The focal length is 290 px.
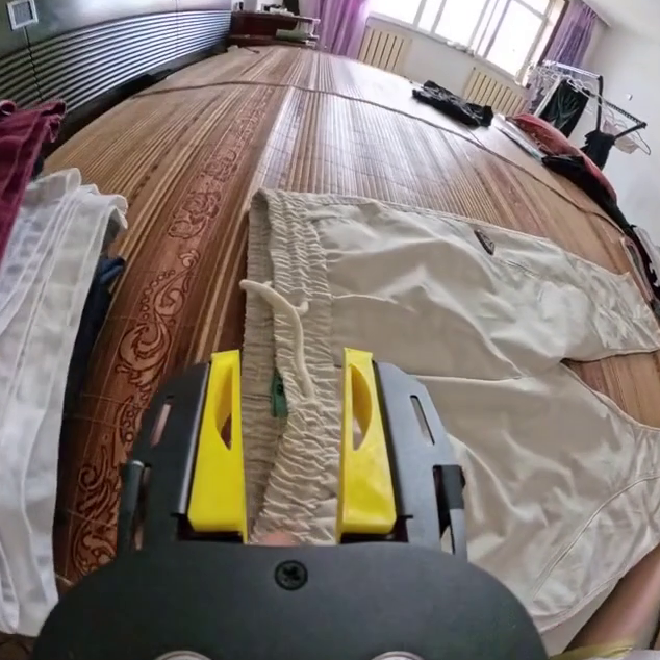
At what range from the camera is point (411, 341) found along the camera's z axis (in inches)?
14.84

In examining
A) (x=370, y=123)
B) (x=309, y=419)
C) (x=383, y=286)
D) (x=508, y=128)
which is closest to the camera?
(x=309, y=419)

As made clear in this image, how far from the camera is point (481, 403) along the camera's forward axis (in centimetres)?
35.4

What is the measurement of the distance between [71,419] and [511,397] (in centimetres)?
56.3

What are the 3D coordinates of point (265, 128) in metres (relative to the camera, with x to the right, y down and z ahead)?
(-0.144, -0.511, 0.637)

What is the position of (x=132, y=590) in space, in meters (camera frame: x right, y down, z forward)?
(-0.036, 0.050, 0.033)

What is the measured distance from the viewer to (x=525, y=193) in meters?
0.93

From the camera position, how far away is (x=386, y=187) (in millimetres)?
608

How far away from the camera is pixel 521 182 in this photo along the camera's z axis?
0.98 m

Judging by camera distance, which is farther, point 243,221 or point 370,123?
point 370,123

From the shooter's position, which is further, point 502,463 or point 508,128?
point 508,128

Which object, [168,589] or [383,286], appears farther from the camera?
[383,286]

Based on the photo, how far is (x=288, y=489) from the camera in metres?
0.24

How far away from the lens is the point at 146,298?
0.33 m

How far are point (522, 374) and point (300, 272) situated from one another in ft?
1.22

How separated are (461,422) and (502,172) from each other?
1.09m

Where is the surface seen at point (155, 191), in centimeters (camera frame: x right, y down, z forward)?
(-30.5, -26.0, 44.1)

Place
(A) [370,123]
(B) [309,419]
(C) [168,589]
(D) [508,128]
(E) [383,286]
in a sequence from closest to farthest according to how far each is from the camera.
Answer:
1. (C) [168,589]
2. (B) [309,419]
3. (E) [383,286]
4. (A) [370,123]
5. (D) [508,128]

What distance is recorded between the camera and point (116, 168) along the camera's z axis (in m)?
0.47

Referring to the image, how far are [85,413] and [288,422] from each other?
22.4 centimetres

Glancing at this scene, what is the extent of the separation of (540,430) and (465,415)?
16.4 cm

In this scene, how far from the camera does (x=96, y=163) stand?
0.48 metres

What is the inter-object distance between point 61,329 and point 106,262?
0.20 meters
